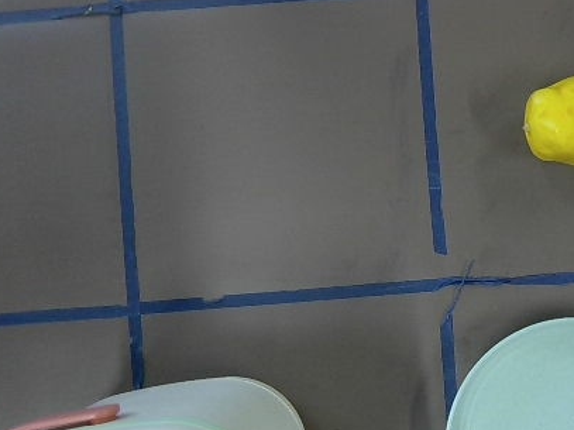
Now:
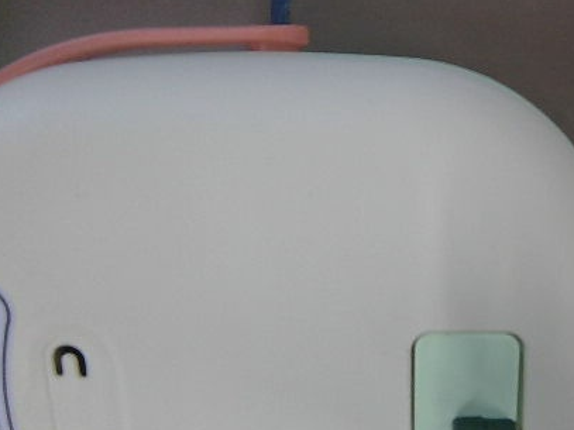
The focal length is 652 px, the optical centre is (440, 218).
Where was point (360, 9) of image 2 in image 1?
[184, 343]
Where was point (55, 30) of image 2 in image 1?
out of view
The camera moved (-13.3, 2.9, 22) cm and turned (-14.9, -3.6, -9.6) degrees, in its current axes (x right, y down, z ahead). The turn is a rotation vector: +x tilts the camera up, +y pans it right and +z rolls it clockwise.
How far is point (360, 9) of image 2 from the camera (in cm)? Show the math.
Match in image 1: (184, 343)
Lens distortion: small
Corrected for the turn = (184, 343) rotated by (14.9, 3.6, 9.6) degrees = (229, 132)
Shift in x = 229 - 360 = -131 px
Pixels from centre = 229 - 440 = -211 px
Depth = (focal length · move right - pixels from centre · move ahead) / shift = (652 · (-13.3) - (-211) · 22) / (-131) = (-8671.6 - (-4642)) / (-131) = -4029.6 / (-131) = 30.8 cm
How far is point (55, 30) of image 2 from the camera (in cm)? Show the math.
Match in image 1: out of view, so can't triangulate
Depth ≈ 32.1 cm
